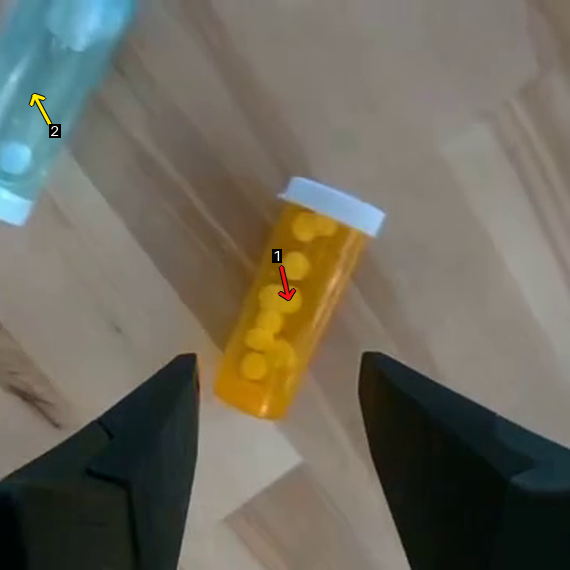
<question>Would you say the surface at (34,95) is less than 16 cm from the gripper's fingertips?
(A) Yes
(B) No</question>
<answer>(A)</answer>
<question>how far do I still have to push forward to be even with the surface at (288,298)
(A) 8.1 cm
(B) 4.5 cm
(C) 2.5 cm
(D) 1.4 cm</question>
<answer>(C)</answer>
